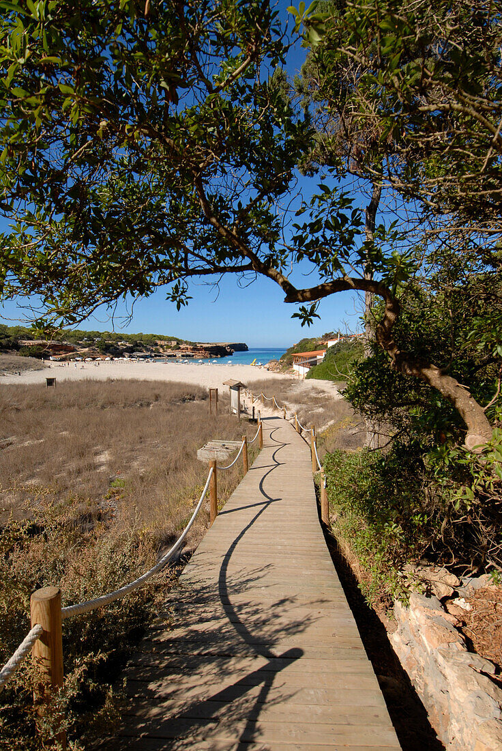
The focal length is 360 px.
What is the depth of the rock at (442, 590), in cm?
399.0
